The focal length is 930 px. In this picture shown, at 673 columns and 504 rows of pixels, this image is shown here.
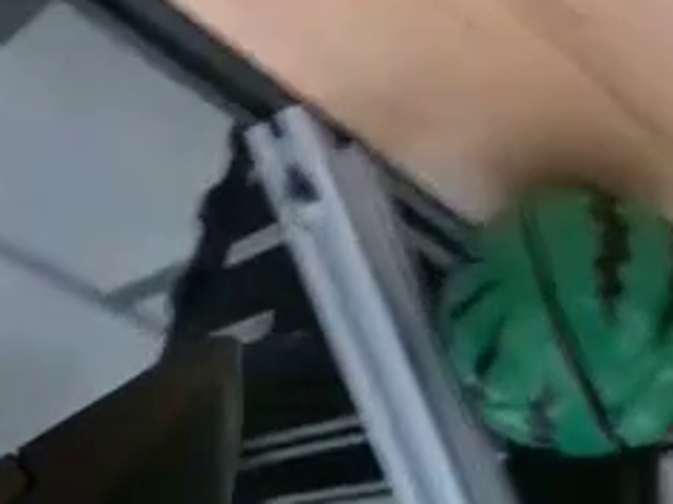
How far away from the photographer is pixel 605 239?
0.194m

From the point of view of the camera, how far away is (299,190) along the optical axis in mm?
219

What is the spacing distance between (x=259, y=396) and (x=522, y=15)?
0.210 meters

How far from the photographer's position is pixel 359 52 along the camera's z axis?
177 mm

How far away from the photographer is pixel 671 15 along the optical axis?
0.501 feet

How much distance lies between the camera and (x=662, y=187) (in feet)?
0.647

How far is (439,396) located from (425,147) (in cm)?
6.4

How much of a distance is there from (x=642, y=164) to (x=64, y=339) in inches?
63.37

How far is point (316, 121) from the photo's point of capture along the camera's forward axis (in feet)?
0.685

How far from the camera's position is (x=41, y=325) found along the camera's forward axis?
5.448ft

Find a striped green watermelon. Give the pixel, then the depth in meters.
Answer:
(579,322), 0.190 meters

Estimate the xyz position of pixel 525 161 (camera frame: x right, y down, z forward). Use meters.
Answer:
(0.041, -0.020, 0.198)

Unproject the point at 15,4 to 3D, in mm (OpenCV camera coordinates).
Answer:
(-57, -45, 169)

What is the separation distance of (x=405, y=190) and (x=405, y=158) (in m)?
0.014

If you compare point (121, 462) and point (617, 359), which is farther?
point (617, 359)

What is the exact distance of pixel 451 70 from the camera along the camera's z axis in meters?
0.175
